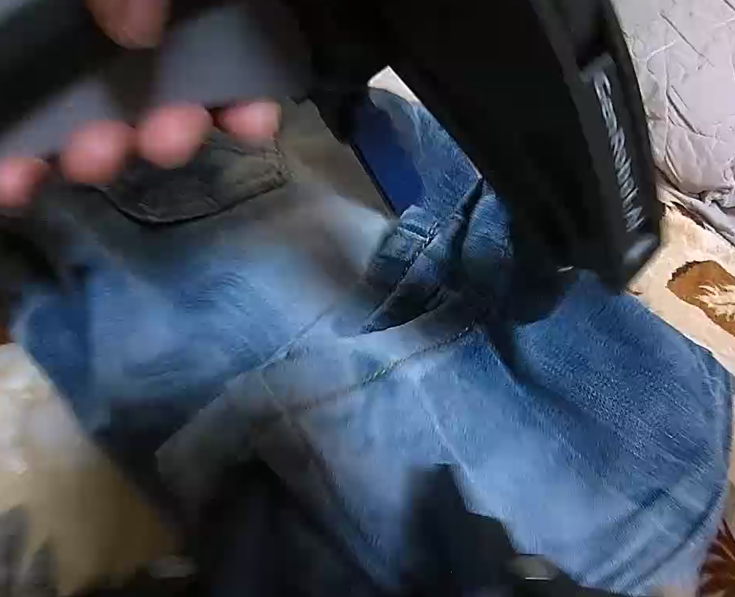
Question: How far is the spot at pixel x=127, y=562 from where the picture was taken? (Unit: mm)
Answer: 109 mm

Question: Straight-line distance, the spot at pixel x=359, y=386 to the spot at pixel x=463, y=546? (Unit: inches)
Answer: 2.3 in

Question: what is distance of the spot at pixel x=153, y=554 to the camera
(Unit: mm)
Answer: 113 mm

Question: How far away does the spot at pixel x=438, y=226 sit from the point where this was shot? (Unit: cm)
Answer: 19.8 cm

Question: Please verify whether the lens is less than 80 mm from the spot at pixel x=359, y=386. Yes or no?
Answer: no

